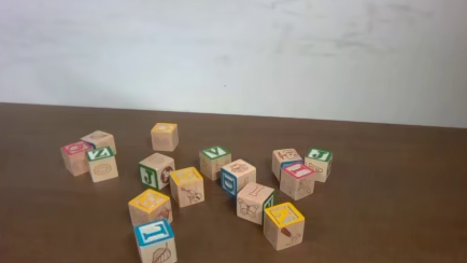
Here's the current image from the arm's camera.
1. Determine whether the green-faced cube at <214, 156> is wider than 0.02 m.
Yes
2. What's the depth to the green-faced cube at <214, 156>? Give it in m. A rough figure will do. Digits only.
0.43
